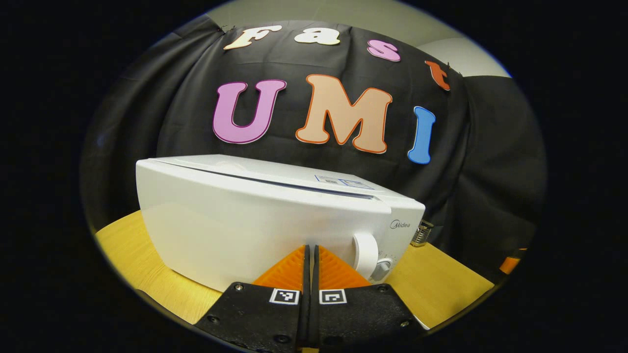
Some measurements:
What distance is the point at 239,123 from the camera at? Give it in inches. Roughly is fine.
20 inches
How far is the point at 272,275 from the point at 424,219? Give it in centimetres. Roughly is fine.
87 centimetres
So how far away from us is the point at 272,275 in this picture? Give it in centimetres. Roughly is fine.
9 centimetres
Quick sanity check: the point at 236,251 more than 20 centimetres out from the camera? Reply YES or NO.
NO
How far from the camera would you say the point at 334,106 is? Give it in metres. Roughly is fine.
0.47 metres
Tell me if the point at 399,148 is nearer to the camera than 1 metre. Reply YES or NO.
YES
